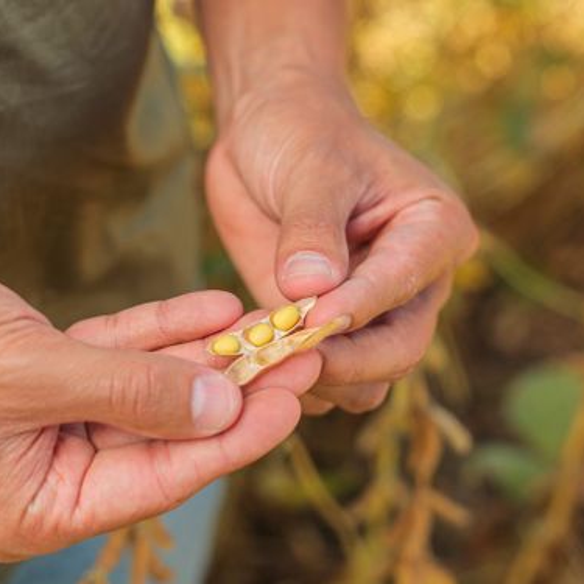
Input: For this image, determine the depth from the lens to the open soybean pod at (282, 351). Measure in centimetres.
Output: Close to 60.8 cm.
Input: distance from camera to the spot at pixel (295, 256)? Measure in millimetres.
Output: Looks like 622 mm.
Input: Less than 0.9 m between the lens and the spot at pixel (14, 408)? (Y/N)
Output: Y
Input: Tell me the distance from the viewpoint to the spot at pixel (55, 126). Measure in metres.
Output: Depth: 0.683 m.
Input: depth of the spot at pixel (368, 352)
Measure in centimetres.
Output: Estimated at 63.2 cm.
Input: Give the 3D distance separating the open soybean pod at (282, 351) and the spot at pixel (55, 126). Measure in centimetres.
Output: Best guess: 13.6 cm.
